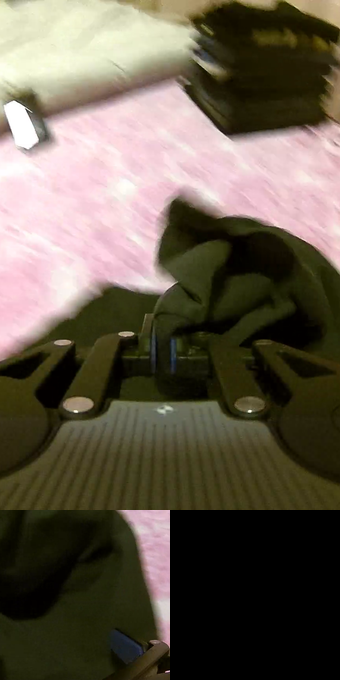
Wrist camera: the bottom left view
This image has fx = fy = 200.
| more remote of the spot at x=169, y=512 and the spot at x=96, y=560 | The spot at x=169, y=512. |
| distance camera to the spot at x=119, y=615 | 19.9 centimeters. |
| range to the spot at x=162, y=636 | 22.1 centimeters. |
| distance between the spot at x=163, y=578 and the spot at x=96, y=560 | 9.2 centimeters. |
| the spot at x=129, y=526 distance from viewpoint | 27.6 centimeters. |
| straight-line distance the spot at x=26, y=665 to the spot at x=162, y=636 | 15.0 centimeters. |
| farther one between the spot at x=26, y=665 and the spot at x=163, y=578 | The spot at x=163, y=578. |
